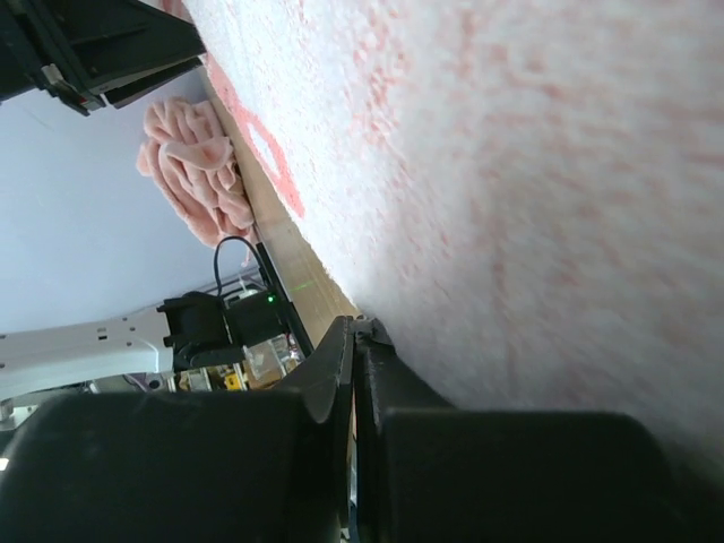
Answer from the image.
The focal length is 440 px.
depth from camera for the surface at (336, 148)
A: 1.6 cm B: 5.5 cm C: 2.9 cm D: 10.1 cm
D
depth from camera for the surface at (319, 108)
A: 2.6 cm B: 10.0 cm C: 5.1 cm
B
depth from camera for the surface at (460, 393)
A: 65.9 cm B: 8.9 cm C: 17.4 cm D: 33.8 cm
B
